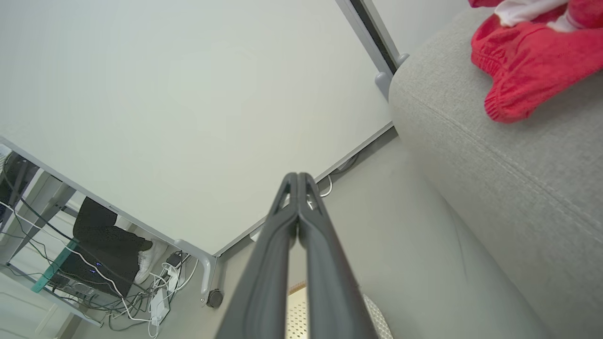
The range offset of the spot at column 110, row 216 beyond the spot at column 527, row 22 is 140.9 centimeters.
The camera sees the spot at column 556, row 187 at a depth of 15.7 centimeters.
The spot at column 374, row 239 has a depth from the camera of 62.6 centimeters.
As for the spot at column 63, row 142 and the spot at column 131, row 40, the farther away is the spot at column 63, row 142.
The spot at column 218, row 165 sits 77.0 centimeters from the camera.
